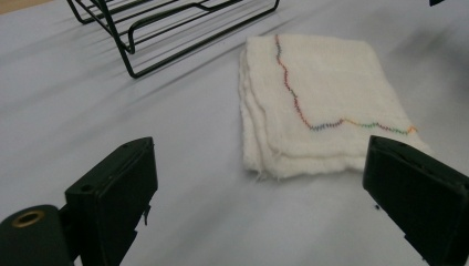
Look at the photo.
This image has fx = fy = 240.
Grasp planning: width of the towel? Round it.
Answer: 14 cm.
